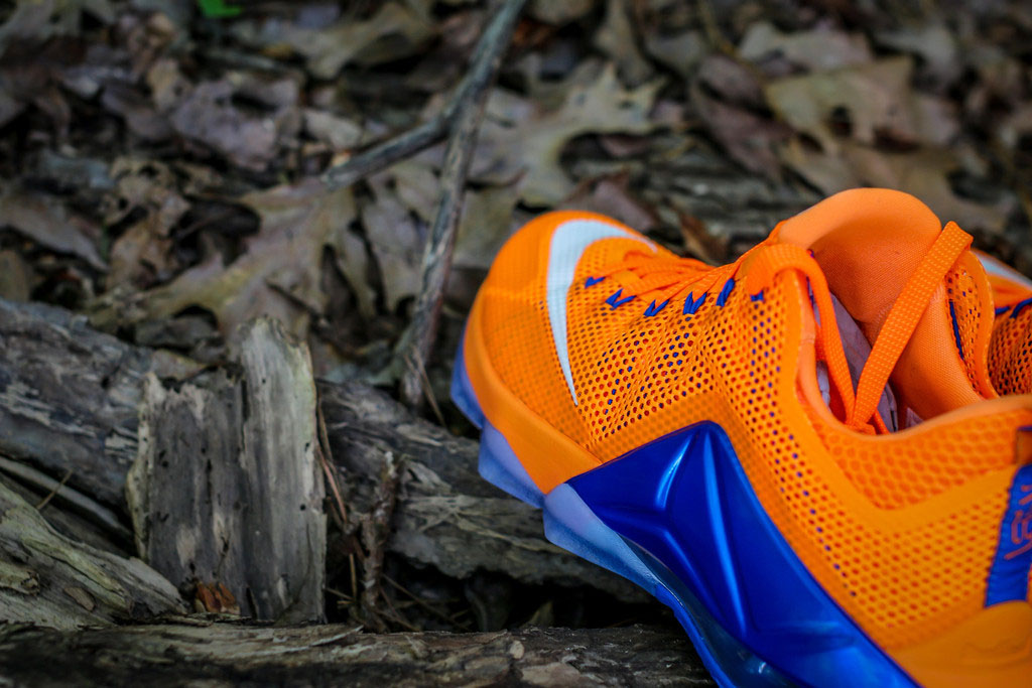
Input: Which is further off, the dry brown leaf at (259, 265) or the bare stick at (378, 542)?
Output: dry brown leaf
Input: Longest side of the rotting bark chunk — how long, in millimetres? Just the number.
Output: 117
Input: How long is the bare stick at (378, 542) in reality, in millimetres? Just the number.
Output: 72
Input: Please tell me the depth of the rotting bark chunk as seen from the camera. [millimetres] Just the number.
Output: 401
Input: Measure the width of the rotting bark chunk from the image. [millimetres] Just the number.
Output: 80
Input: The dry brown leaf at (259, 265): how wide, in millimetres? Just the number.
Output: 82
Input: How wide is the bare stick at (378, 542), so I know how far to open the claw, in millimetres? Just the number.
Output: 9
